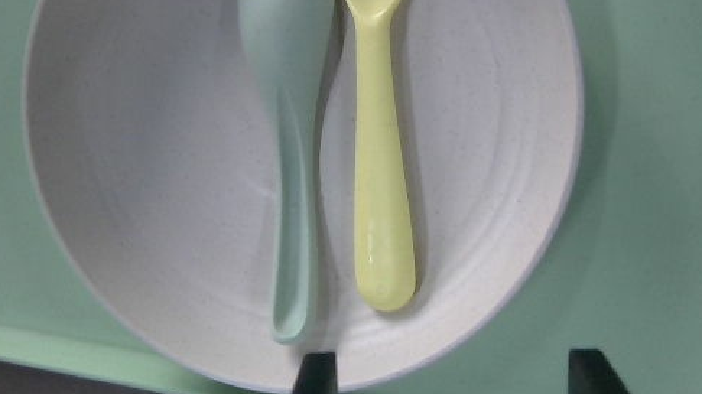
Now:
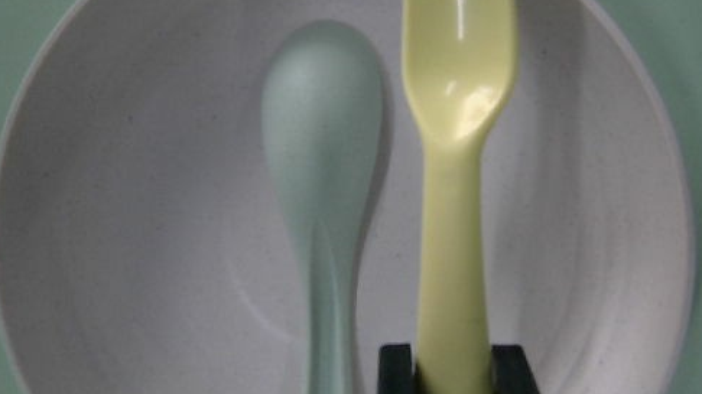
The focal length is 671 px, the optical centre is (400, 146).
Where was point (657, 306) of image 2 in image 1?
[560, 148]
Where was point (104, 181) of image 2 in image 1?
[114, 66]
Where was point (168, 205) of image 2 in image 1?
[166, 86]
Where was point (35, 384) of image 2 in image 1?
[62, 226]
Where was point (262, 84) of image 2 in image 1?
out of view
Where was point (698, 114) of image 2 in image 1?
out of view
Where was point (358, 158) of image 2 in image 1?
[317, 38]
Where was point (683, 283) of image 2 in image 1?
[577, 124]
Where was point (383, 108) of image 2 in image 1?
out of view
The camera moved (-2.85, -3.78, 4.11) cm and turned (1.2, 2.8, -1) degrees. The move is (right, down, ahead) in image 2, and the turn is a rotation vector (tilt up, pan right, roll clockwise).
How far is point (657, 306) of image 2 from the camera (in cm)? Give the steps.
Match in image 1: (560, 148)
Lens distortion: small
Corrected for the turn = (560, 148) rotated by (-1.2, -2.8, 1) degrees = (526, 164)
Parallax in y = 164 − 306 = -142 px
Pixels from centre = 164 − 146 = 18 px
Depth = (focal length × move down − pixels from centre × move ahead) / parallax = (671 × (-3.78) − 18 × 4.11) / (-142) = (-2536.38 − 73.98) / (-142) = -2610.36 / (-142) = 18.4 cm
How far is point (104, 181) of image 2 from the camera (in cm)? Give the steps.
Match in image 1: (114, 66)
Lens distortion: small
Corrected for the turn = (114, 66) rotated by (-1.2, -2.8, 1) degrees = (76, 73)
Parallax in y = 73 − 181 = -108 px
Pixels from centre = 73 − 146 = -73 px
Depth = (focal length × move down − pixels from centre × move ahead) / parallax = (671 × (-3.78) − (-73) × 4.11) / (-108) = (-2536.38 − (-300.03)) / (-108) = -2236.35 / (-108) = 20.7 cm
